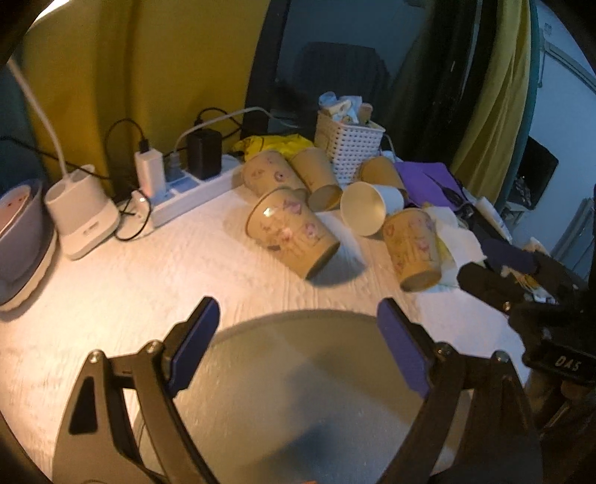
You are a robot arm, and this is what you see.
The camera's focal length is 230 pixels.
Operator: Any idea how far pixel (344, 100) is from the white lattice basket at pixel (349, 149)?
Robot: 8.9 centimetres
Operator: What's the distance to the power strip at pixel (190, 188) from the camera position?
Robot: 28.3 centimetres
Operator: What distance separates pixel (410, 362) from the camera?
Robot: 7.4 centimetres
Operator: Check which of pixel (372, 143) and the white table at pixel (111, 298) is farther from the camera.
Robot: Pixel (372, 143)
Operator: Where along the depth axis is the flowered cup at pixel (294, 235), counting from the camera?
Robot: 21.3 centimetres
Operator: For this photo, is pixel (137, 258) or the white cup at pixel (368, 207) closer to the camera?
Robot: Pixel (137, 258)
